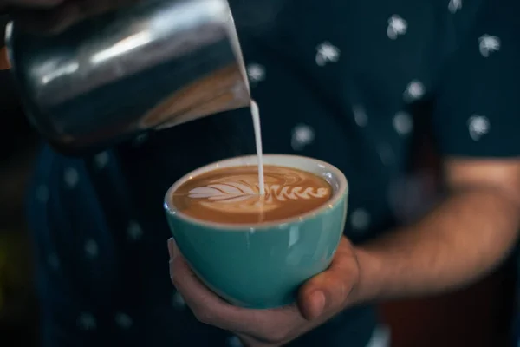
The cup rim at (257, 225) has a depth from the camera of 0.442 m.
The range from the camera to the teal ceramic cup at (263, 245) is 0.444 m.
From the viewpoint of this photo, the point at (158, 59) is 0.461 m away.
Along the camera's viewing axis, the point at (329, 284) is 0.465 m out.
The scene depth at the point at (442, 54) is 0.636 m.
